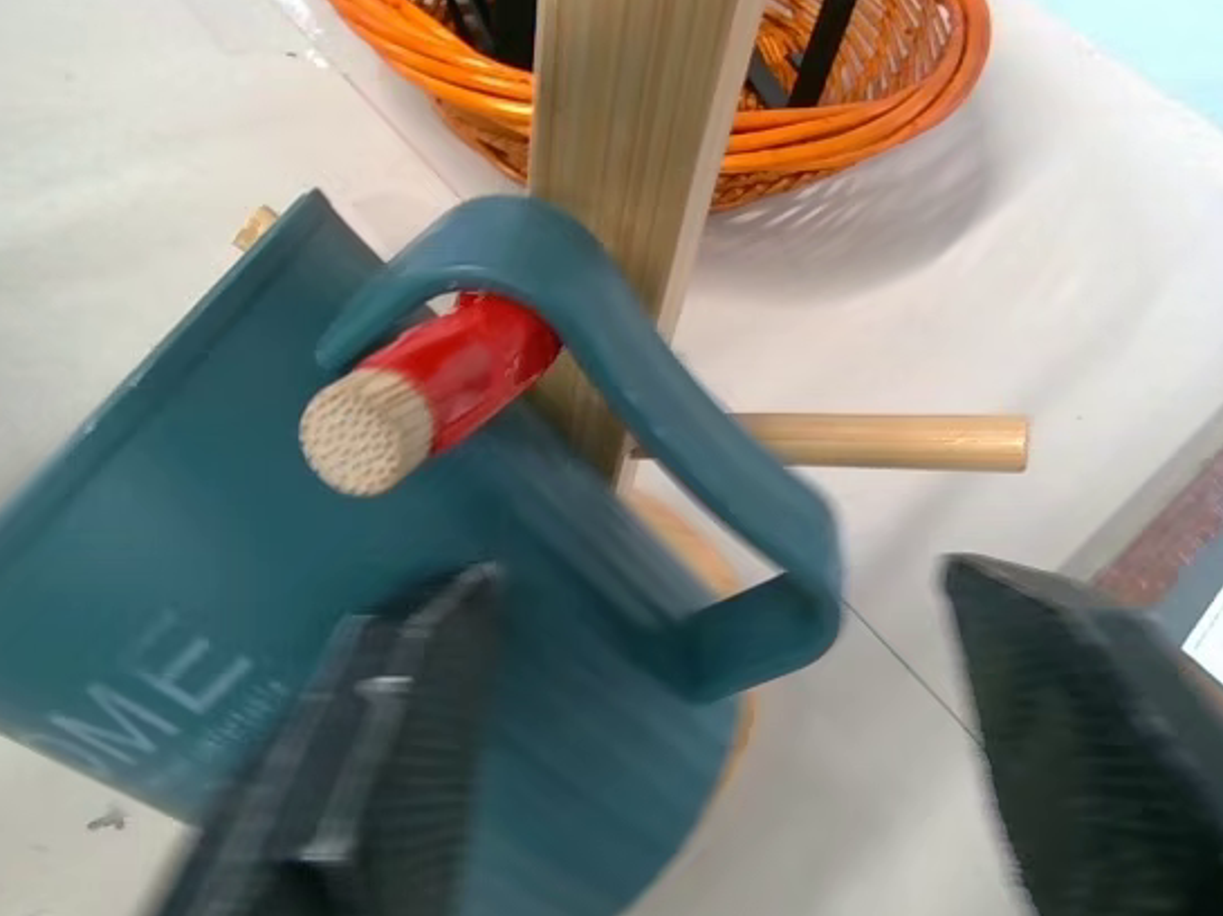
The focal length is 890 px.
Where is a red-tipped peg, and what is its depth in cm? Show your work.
Location: (418, 389)
Edge pixels: (393, 341), (459, 440)
Size in the image = √((459 − 393)² + (440 − 341)²) = 119 px
True size ≈ 1.1 cm
Depth = focal length × true size / size in the image = 890 × 1.1 / 119 = 8.2 cm
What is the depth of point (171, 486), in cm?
8.7
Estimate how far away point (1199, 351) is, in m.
0.353
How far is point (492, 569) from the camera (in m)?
0.109
